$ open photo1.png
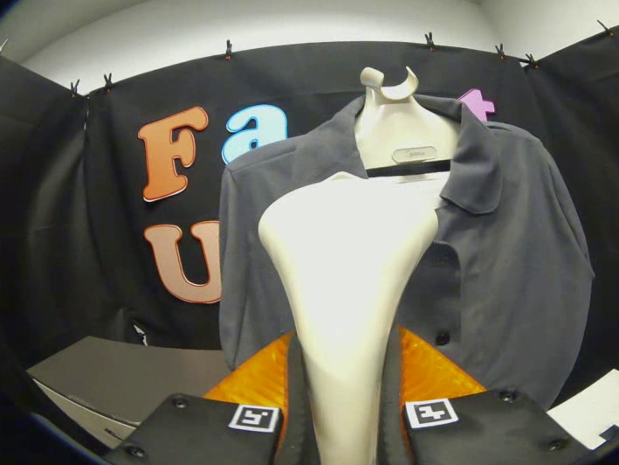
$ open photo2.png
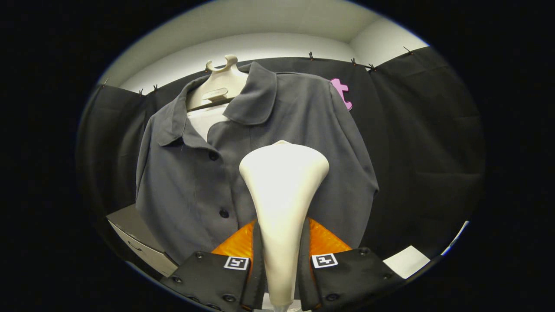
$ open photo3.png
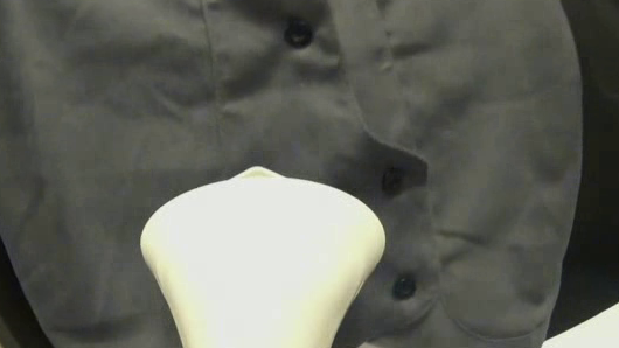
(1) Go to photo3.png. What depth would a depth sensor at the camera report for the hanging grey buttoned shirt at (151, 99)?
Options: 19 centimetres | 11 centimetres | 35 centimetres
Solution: 19 centimetres
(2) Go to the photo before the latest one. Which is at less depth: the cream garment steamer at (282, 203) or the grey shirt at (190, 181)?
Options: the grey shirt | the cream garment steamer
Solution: the cream garment steamer
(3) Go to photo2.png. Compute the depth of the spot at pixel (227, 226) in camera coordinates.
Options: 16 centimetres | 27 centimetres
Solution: 16 centimetres
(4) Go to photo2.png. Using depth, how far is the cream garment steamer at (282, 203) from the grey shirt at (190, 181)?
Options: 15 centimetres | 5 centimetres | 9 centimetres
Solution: 15 centimetres
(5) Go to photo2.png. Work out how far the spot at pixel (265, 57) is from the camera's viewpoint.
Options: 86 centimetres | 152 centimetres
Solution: 86 centimetres
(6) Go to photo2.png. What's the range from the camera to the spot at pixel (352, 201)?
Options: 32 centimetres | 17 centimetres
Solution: 17 centimetres
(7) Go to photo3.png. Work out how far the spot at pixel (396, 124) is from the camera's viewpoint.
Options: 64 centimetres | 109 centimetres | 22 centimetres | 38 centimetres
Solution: 22 centimetres
